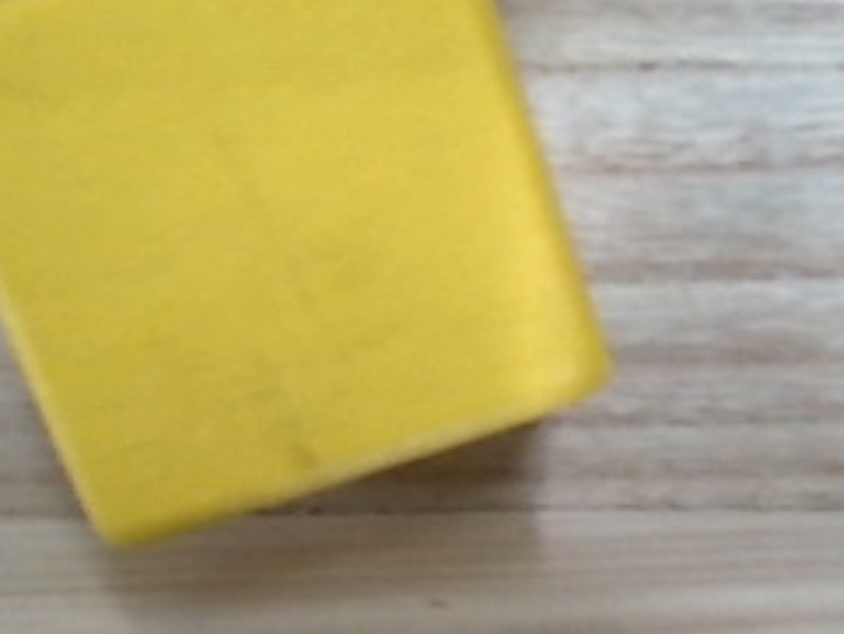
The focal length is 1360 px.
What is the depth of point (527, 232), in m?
0.121
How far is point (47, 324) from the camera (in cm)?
12.4
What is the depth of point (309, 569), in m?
0.158
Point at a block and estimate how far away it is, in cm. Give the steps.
Location: (243, 176)
Opposite edges: (1, 310), (524, 107)
Size in pixels = √((524 − 1)² + (310 − 107)²) = 561 px
Real size ≈ 5.1 cm
Distance from the camera = focal length × real size / size in pixels = 1360 × 5.1 / 561 = 12.4 cm
